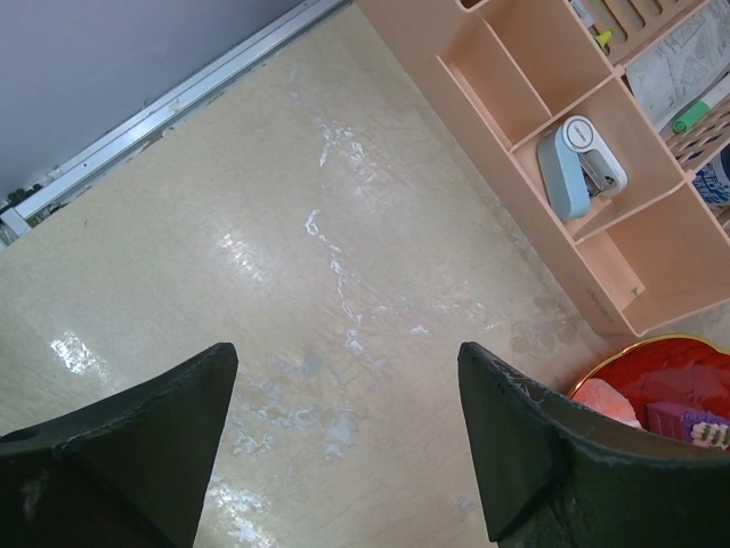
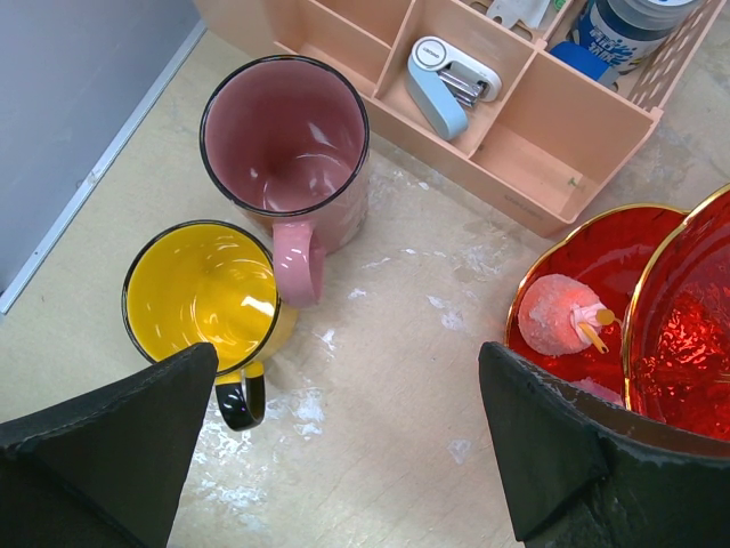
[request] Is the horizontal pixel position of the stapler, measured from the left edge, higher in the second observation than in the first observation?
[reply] no
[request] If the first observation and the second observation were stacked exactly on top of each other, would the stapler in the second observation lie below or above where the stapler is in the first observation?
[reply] above
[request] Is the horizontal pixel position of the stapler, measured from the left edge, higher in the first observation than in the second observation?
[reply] yes
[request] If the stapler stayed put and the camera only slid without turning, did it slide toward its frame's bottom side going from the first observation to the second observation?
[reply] yes
